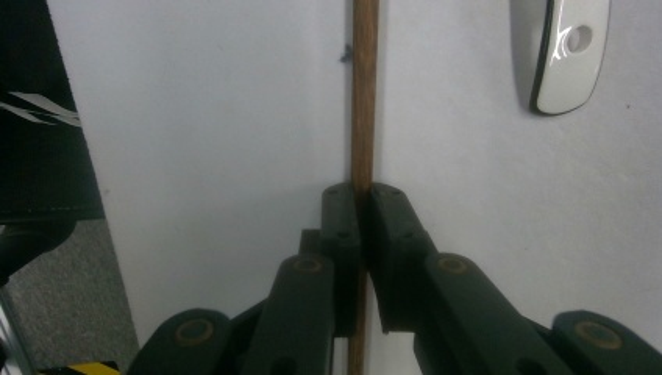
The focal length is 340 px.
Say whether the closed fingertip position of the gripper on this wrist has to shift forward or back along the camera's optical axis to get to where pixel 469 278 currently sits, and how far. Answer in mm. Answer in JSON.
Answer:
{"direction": "back", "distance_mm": 50}

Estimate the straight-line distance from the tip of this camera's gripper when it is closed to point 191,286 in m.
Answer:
0.064

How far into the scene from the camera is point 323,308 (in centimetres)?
5.6

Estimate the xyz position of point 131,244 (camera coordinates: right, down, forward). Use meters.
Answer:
(-0.067, 0.019, 0.114)

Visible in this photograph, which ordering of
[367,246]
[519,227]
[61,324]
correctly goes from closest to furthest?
[367,246]
[519,227]
[61,324]

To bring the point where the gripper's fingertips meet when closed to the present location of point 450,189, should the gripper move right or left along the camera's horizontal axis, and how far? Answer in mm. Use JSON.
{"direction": "right", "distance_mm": 29}

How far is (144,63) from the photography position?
0.327 ft

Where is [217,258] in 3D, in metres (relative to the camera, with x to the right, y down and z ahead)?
(-0.038, 0.024, 0.115)

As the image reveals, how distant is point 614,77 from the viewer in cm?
10.0

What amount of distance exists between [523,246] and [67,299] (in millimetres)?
1092

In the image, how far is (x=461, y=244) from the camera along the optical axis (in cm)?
11.3

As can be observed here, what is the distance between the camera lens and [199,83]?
0.101 m

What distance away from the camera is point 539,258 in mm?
114

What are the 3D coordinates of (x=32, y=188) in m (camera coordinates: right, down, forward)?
(-0.212, 0.000, 0.239)

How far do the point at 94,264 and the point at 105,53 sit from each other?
939mm

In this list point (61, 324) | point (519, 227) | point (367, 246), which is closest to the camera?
point (367, 246)

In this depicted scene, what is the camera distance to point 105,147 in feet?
0.347

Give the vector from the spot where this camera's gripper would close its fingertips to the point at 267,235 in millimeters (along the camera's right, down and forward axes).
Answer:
(-30, 9, 0)

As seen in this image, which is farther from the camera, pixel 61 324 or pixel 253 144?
pixel 61 324

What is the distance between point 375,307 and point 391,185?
0.037 meters

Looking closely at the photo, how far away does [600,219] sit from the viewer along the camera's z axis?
0.361 feet

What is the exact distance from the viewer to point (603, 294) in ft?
0.382

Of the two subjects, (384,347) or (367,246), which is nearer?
(367,246)

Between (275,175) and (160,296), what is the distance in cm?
6.1

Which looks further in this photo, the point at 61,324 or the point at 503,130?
the point at 61,324

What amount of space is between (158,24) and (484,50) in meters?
0.095
